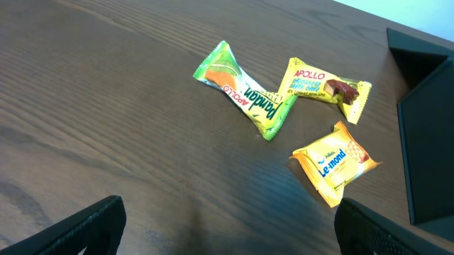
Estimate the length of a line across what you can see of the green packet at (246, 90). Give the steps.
True span ≈ 11.8 cm
Opposite edges: (205, 59), (284, 119)
Apparent span = √((284 - 205)² + (119 - 59)²) = 99 px
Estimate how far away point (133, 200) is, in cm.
19.3
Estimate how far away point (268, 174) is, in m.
0.23
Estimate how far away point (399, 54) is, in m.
0.41
